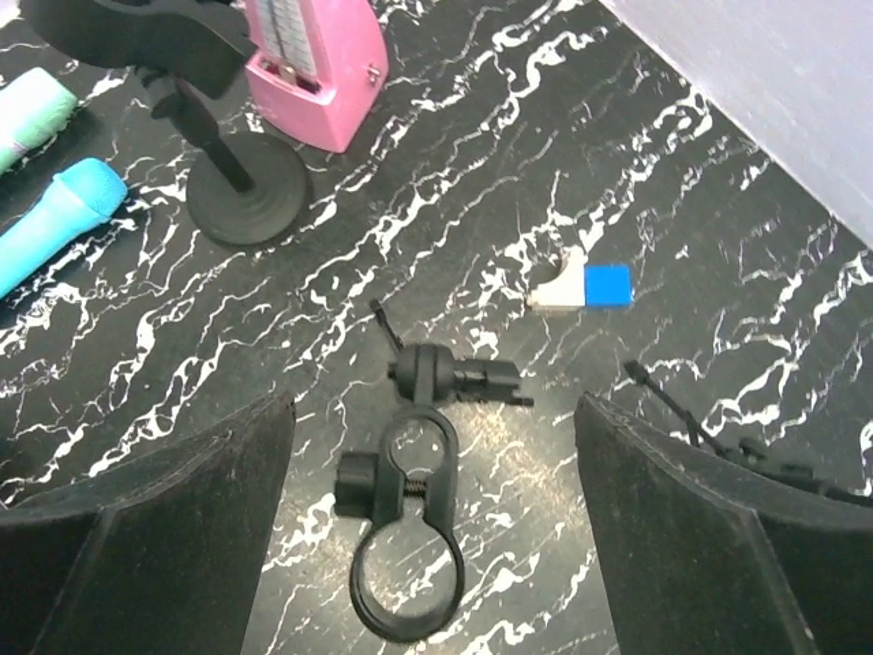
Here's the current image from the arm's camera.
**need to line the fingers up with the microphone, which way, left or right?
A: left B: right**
A

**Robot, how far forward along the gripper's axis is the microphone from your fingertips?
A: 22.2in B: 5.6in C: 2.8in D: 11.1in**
D

